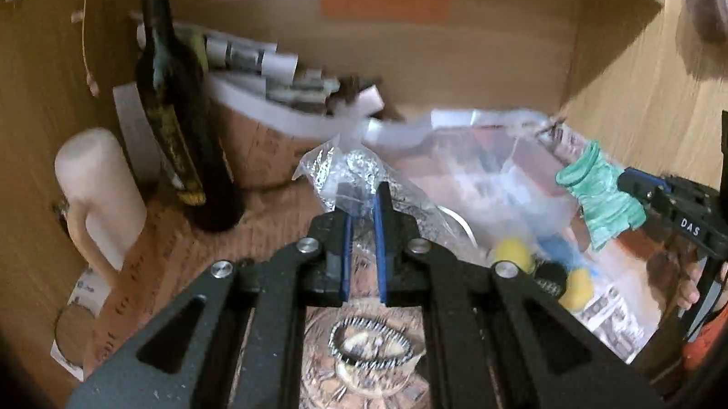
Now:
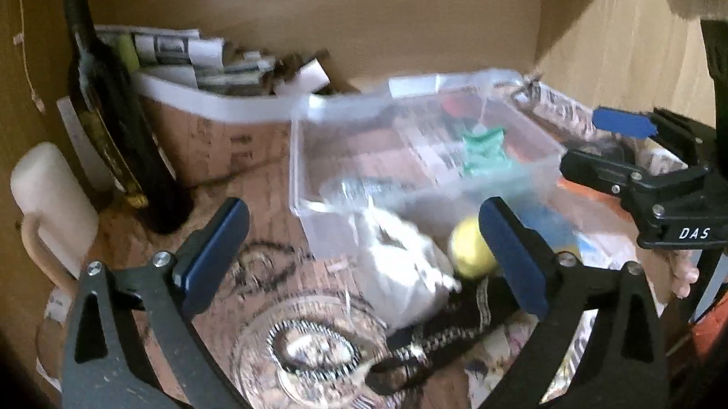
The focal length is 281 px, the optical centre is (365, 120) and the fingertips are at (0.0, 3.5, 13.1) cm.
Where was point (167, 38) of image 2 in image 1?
[242, 47]
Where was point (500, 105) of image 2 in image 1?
[527, 143]
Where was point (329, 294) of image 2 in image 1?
[381, 297]
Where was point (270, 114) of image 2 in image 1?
[334, 133]
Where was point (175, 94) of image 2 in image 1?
[247, 102]
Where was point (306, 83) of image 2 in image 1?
[363, 106]
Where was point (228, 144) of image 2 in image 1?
[291, 156]
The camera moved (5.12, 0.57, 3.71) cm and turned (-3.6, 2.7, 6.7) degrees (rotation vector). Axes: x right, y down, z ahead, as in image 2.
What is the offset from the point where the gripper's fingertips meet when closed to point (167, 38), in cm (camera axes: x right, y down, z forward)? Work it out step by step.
In image 1: (242, 47)
Lens distortion: too large to triangulate
Estimated depth ≈ 23.8 cm
Right of the camera ≈ -21.3 cm
Down from the camera ≈ -8.9 cm
From the fingertips = (right, down, depth) − fingertips = (-21.3, -8.9, 23.8) − (0.0, 3.5, 13.1) = (-21.3, -12.4, 10.7) cm
Is that point where the fingertips would close? no
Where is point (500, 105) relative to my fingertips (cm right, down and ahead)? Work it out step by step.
In image 1: (527, 143)
Lens distortion: too large to triangulate
Estimated depth ≈ 32.3 cm
Right of the camera ≈ 17.1 cm
Down from the camera ≈ -1.9 cm
From the fingertips = (right, down, depth) − fingertips = (17.1, -1.9, 32.3) − (0.0, 3.5, 13.1) = (17.1, -5.4, 19.2) cm
Is that point where the fingertips would close? no
